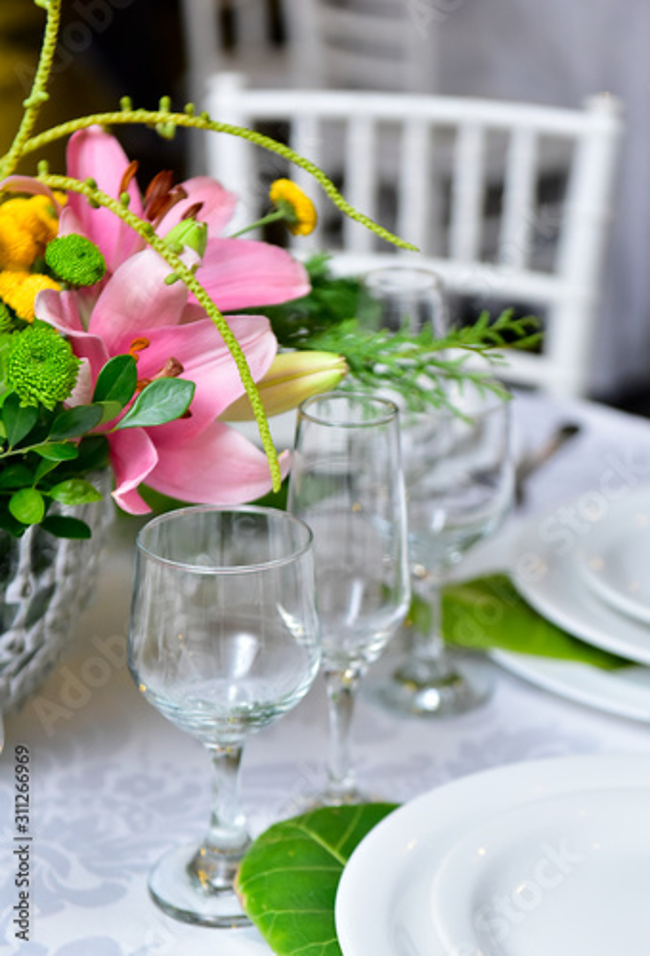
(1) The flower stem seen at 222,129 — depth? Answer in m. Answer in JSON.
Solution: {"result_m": 0.764}
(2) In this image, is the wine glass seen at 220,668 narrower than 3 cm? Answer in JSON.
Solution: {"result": false}
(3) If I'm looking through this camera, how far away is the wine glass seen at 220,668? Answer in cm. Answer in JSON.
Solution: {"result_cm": 77.2}
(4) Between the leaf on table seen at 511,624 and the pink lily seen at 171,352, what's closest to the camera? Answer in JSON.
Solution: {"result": "pink lily"}
